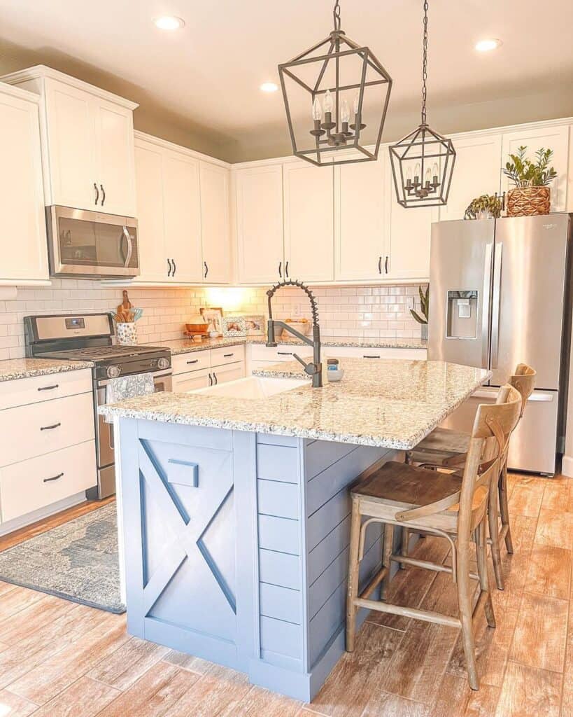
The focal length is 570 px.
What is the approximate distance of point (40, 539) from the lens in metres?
3.12

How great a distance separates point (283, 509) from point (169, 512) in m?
0.49

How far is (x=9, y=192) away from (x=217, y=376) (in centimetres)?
220

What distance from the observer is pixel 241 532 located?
6.19 ft

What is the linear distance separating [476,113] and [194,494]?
4.10 metres

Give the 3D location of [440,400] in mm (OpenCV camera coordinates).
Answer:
(583, 160, 2146)

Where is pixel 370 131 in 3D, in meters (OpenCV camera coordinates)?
(0.75, -2.04, 5.09)

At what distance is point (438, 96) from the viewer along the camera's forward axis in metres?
4.46

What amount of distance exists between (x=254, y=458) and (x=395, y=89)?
11.6 ft

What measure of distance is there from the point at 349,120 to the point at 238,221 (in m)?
3.83

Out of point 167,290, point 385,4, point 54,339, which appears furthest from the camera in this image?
point 167,290

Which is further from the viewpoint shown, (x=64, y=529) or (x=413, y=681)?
(x=64, y=529)

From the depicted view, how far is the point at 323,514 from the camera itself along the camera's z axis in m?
1.94

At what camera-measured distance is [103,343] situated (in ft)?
14.3

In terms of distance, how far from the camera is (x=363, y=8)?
3.05m

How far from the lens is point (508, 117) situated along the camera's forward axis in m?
4.56

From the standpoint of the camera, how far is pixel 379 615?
2.36 meters

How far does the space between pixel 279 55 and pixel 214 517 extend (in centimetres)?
302

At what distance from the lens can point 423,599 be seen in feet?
8.07

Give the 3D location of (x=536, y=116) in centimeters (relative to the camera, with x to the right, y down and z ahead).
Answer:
(197, -191, 446)

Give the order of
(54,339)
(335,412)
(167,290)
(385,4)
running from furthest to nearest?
(167,290) → (54,339) → (385,4) → (335,412)

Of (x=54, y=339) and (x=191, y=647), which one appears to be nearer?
(x=191, y=647)

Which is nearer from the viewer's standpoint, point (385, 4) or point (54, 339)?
point (385, 4)
